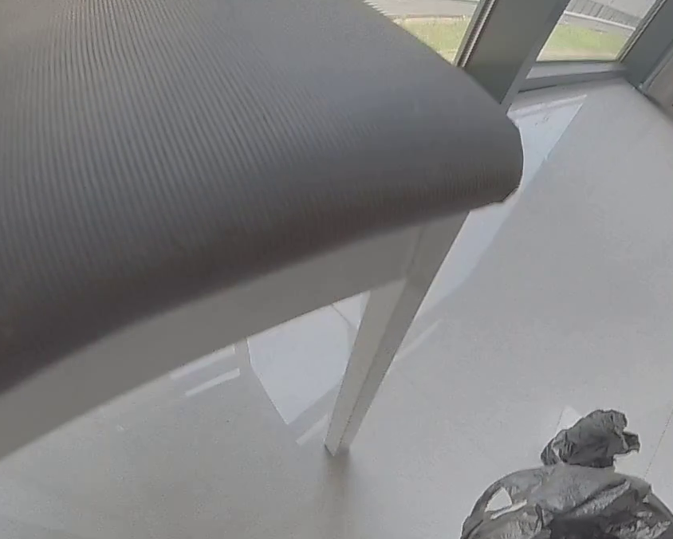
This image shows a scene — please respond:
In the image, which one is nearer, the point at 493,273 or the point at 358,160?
the point at 358,160

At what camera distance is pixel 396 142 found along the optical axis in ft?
0.486

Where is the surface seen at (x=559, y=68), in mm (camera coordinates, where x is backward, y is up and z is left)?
(-1461, 839, -795)

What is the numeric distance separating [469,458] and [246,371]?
0.333 metres

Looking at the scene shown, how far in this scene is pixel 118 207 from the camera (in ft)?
0.362

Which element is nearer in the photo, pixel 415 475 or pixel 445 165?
pixel 445 165

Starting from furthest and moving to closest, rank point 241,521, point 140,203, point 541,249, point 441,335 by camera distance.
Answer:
point 541,249
point 441,335
point 241,521
point 140,203

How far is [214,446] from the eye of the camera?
485mm

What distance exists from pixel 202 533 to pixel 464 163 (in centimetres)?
47.3

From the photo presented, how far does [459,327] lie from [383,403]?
0.193 m

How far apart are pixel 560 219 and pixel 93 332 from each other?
0.997 metres

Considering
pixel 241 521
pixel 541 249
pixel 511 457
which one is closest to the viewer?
pixel 241 521

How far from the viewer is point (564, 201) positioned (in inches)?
37.71

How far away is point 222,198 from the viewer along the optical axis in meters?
0.119

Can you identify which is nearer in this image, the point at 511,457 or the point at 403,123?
the point at 403,123

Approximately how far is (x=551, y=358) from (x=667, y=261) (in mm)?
620

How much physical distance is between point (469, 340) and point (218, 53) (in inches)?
22.60

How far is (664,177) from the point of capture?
1249 millimetres

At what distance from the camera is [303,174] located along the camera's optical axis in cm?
13.1

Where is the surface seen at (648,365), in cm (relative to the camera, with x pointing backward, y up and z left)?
(-66.9, -16.0, -62.7)

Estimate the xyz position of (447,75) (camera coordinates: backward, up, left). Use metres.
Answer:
(-0.195, 0.095, -0.048)

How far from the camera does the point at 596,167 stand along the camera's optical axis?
44.24 inches

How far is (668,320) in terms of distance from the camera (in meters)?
0.768
